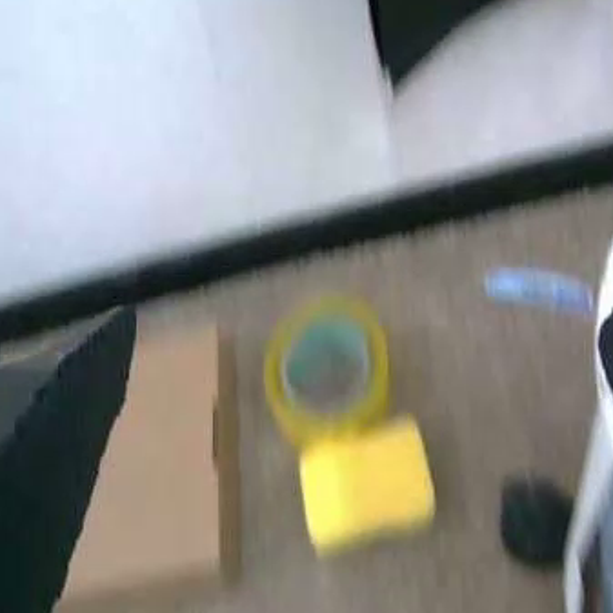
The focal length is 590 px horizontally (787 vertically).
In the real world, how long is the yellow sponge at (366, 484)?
Maybe 0.112 meters.

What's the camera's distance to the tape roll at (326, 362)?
0.598 meters, roughly.

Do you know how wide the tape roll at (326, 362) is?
Probably around 0.118 meters.

